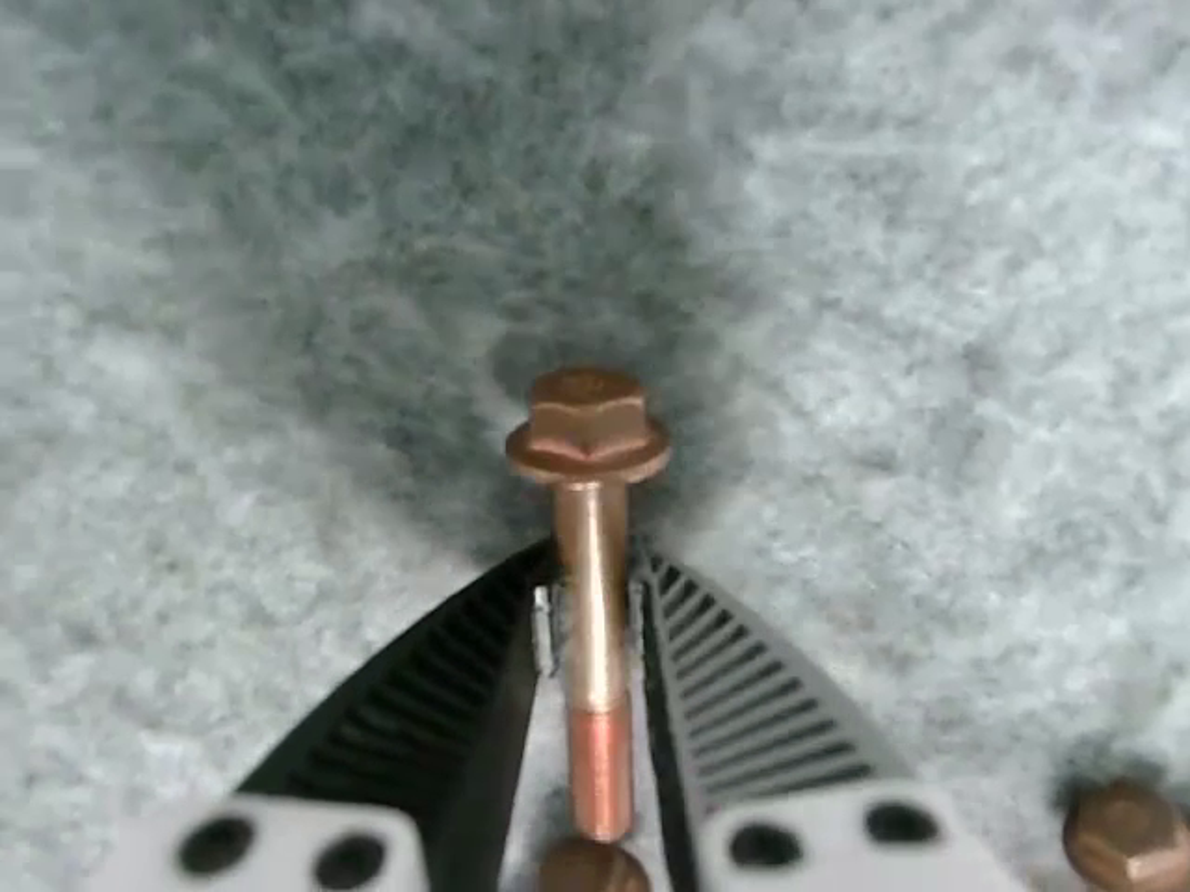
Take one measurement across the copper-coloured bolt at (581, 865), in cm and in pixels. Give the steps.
Real size: about 1.6 cm
Edges: (542, 865), (640, 865)
Size in pixels = 640 - 542 = 98 px
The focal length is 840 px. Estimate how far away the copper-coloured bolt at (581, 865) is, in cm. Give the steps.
Depth = focal length * real size / size in pixels = 840 * 1.6 / 98 = 13.7 cm
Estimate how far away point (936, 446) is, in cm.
11.5
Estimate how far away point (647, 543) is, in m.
0.117
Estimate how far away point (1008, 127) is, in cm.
10.1
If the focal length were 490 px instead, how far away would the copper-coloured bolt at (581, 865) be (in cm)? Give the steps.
Depth = focal length * real size / size in pixels = 490 * 1.6 / 98 = 8.0 cm
